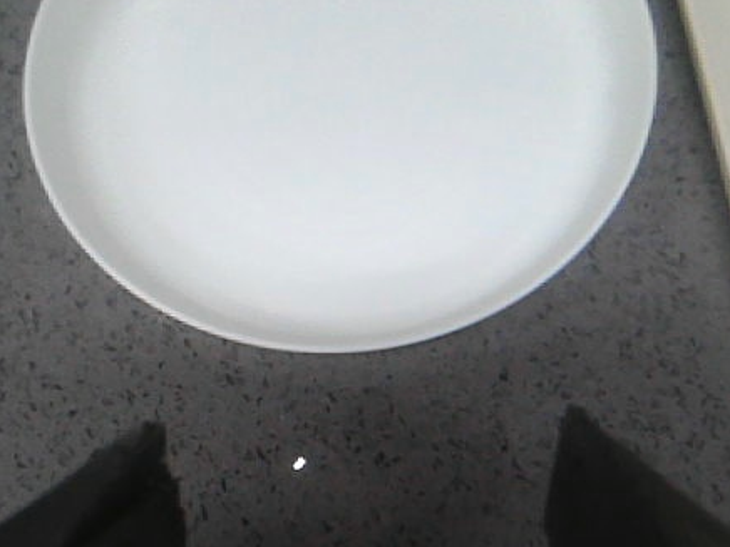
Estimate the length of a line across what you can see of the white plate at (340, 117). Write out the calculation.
Actual span ~ 17.4 cm
Edges: (29, 142), (645, 142)
Apparent span = 645 - 29 = 616 px
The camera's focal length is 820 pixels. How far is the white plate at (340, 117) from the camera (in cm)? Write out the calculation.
Depth = focal length * actual span / apparent span = 820 * 17.4 / 616 = 23.2 cm
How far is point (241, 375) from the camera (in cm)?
23.1
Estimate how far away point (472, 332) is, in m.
0.23
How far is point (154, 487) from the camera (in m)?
0.10
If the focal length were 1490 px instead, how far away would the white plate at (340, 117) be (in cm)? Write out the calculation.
Depth = focal length * actual span / apparent span = 1490 * 17.4 / 616 = 42.1 cm
